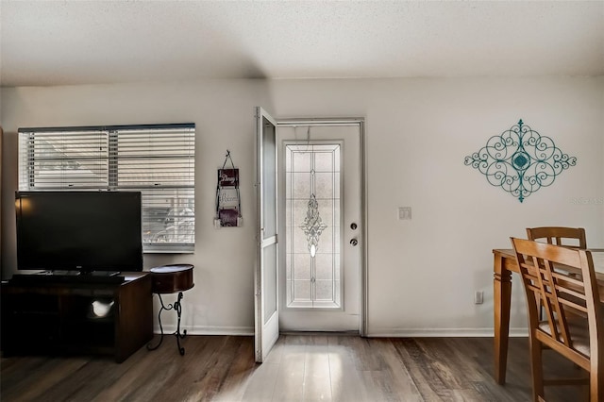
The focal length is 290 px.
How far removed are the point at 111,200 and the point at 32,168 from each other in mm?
1247

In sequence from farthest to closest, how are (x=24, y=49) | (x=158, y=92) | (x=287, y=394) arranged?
(x=158, y=92)
(x=24, y=49)
(x=287, y=394)

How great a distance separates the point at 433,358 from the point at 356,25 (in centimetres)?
260

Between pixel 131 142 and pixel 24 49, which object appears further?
pixel 131 142

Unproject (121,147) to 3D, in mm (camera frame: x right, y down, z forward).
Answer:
(-1809, -534, 2920)

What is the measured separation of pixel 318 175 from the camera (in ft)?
9.43

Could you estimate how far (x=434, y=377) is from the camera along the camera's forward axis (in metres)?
2.10

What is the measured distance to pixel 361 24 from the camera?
1963mm

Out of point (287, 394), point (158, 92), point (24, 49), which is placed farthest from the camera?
point (158, 92)

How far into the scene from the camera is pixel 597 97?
2.77 metres

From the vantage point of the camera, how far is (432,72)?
8.84ft

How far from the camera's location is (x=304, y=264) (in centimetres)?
289

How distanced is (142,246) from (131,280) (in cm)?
36

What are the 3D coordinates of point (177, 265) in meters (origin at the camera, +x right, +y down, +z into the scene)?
(-1.16, 0.60, 2.72)

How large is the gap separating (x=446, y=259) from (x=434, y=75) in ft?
5.73

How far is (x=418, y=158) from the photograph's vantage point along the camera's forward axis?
279cm

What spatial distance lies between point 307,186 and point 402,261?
46.0 inches

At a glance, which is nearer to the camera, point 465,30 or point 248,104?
point 465,30

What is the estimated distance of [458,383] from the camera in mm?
2031

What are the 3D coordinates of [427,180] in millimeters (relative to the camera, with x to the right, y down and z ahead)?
(1206, -194, 2793)

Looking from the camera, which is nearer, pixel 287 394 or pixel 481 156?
pixel 287 394

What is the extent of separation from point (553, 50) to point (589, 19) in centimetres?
42

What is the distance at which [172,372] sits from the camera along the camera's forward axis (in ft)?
7.19
